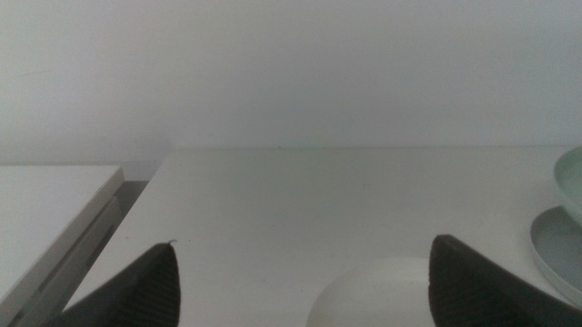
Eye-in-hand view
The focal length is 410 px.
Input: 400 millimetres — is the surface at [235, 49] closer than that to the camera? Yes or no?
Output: no
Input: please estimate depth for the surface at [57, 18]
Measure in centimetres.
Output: 56.4 centimetres
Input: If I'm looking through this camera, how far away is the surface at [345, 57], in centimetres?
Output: 57.9 centimetres
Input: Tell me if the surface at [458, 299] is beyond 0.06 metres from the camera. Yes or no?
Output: yes
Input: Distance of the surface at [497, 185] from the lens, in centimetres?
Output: 53.3 centimetres
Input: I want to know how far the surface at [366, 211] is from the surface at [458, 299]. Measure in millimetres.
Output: 387 millimetres
